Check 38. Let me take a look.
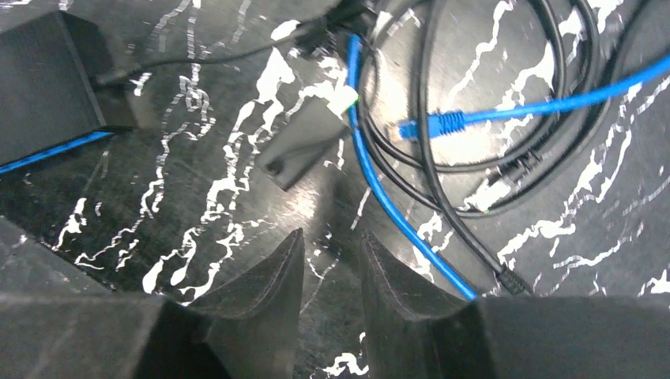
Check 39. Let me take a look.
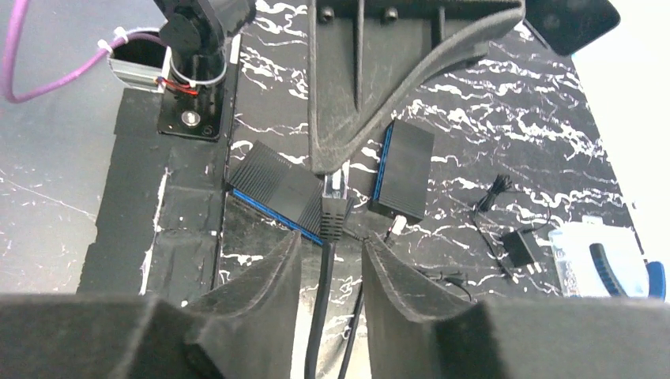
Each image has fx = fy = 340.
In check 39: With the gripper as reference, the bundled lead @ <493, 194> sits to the right.
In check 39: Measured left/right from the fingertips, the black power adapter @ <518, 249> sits 26 cm right.
